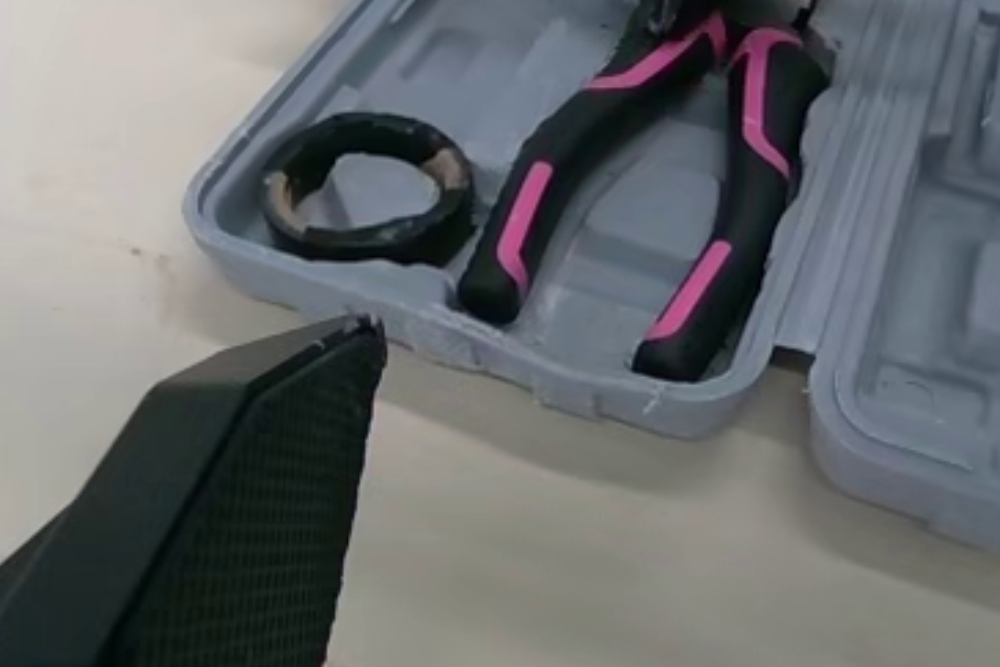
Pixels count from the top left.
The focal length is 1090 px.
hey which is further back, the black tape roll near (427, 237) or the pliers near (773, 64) The pliers
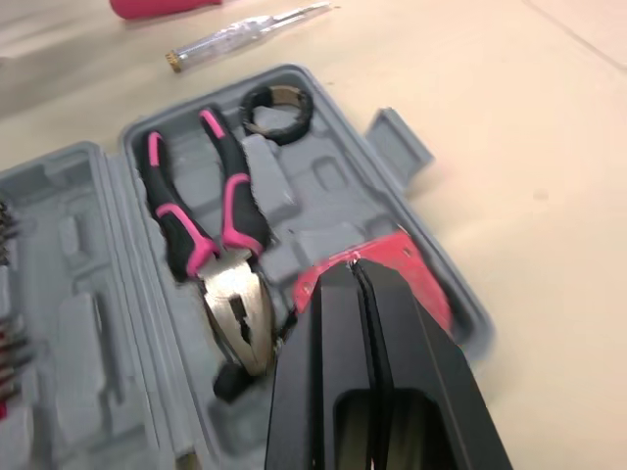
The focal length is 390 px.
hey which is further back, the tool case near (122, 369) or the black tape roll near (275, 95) The black tape roll
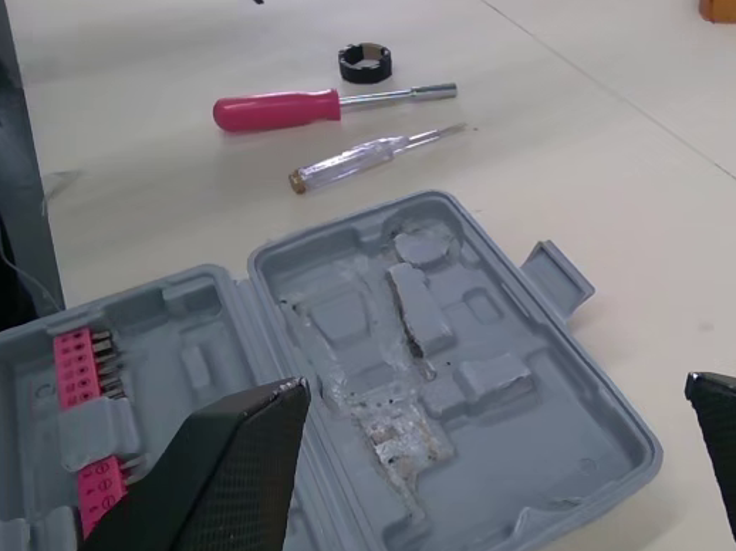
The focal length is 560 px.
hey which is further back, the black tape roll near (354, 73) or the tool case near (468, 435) The black tape roll
